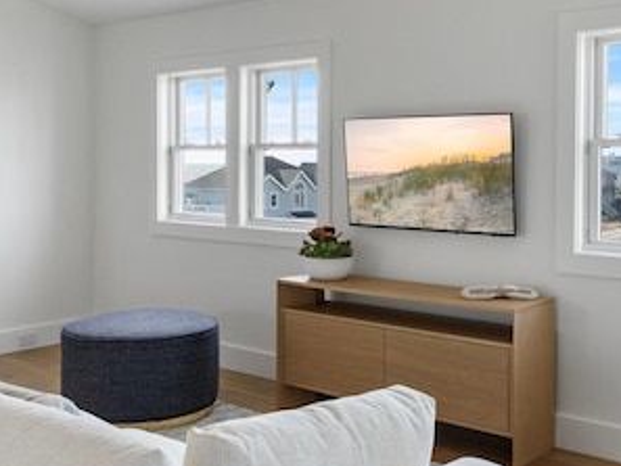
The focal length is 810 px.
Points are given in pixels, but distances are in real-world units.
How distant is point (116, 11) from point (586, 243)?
371 cm

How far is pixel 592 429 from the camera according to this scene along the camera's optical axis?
12.6ft

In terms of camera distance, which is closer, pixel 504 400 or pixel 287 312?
pixel 504 400

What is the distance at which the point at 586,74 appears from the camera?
3835 millimetres

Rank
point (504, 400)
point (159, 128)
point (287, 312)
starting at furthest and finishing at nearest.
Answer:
point (159, 128) > point (287, 312) > point (504, 400)

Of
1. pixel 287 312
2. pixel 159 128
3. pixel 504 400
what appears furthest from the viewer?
pixel 159 128

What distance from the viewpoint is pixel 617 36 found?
12.3ft

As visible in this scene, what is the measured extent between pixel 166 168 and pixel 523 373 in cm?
322

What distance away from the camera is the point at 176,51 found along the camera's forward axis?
565 centimetres

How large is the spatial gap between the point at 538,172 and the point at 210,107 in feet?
8.50

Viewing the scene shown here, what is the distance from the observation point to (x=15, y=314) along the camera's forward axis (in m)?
5.98

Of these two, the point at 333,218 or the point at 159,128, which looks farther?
the point at 159,128

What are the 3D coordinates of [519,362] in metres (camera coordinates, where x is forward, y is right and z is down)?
(3.65, 0.93, 0.57)

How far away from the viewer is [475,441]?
4053mm

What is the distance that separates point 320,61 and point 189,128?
145 centimetres

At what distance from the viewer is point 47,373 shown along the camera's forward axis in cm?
534

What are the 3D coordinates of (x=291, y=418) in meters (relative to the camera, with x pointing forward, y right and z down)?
(1.58, -0.03, 0.35)

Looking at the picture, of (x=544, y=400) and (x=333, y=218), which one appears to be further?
(x=333, y=218)

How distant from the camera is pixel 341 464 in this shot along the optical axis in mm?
1566

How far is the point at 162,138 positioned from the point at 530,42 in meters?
2.94

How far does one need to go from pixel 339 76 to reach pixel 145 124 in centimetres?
185

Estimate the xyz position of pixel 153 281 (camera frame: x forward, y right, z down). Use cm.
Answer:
(598, -114, 34)

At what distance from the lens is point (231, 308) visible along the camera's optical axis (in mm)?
5468
